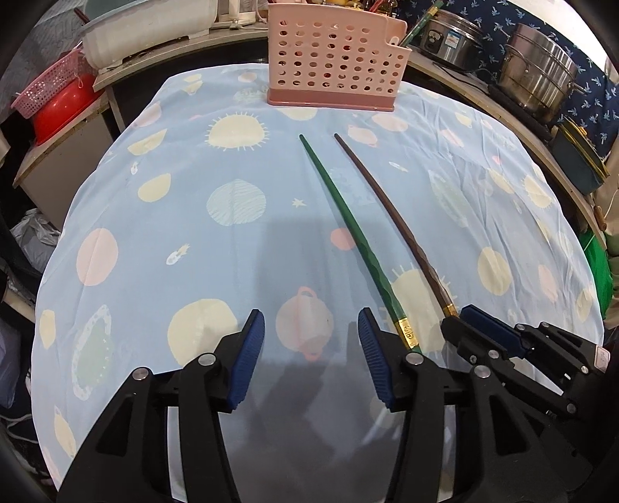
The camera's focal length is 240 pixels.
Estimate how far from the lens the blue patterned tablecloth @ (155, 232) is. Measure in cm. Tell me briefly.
Close to 15.5 cm.
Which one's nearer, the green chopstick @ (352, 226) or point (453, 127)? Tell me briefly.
the green chopstick @ (352, 226)
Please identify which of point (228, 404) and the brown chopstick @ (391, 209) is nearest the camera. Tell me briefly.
Point (228, 404) is nearer the lens.
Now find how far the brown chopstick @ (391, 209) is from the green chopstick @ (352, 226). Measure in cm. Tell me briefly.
Around 4.1 cm, point to point.
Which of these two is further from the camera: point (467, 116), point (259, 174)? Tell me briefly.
Point (467, 116).
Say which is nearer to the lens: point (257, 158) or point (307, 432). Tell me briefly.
It's point (307, 432).
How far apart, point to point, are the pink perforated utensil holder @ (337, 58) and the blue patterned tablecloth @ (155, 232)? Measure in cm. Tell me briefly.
Around 27.5 cm.
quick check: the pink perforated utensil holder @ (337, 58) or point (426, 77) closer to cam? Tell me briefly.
It's the pink perforated utensil holder @ (337, 58).
